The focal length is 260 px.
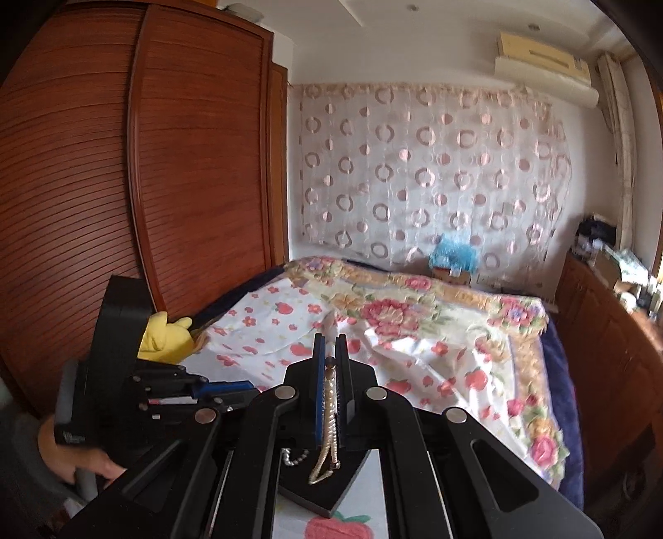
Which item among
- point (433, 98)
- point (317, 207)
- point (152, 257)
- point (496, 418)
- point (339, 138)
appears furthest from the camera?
point (317, 207)

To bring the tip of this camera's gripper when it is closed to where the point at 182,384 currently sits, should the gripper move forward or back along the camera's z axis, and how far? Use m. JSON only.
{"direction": "forward", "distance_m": 0.053}

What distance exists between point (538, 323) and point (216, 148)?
5.455 feet

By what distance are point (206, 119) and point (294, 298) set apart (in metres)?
0.88

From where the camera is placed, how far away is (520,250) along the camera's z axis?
1543mm

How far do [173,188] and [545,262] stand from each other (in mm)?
2371

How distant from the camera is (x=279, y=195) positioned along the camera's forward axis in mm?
2138

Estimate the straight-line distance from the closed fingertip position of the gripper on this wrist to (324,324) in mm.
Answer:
904

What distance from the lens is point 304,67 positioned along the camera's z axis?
1698 mm

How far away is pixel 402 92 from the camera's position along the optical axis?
150.5cm

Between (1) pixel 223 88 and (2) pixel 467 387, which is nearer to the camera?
(2) pixel 467 387

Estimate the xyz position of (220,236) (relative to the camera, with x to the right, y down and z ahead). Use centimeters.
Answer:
(-49.4, -19.1, 106.1)

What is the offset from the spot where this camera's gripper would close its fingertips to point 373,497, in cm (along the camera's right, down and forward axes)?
(5.4, 24.0, 10.3)

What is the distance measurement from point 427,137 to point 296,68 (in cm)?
135.6

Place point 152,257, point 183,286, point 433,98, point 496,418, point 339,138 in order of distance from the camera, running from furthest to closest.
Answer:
point 339,138
point 433,98
point 183,286
point 152,257
point 496,418

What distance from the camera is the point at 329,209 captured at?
2167 mm

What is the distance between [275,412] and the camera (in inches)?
2.71

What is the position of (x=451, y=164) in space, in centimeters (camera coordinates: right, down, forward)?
(89.0, -84.8, 159.6)

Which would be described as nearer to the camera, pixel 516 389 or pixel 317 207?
pixel 516 389

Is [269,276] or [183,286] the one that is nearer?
[183,286]

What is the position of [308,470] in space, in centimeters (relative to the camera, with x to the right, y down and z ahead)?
(-2.9, 25.1, 26.7)

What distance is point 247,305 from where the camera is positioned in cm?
100.1

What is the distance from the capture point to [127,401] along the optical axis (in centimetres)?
11.7

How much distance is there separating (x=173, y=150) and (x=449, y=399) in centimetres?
121.4

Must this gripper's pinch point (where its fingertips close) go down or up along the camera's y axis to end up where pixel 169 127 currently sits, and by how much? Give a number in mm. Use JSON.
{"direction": "up", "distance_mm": 591}

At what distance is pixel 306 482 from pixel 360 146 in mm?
2074

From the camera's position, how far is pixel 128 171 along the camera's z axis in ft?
1.92
